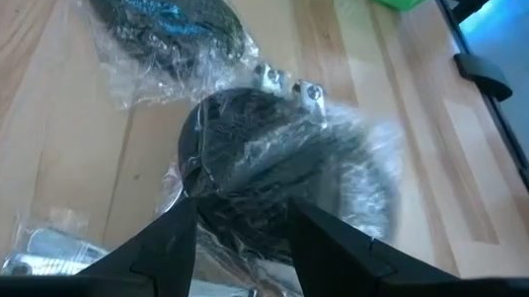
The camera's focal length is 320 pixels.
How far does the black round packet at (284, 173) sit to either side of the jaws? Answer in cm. right 1.5 centimeters
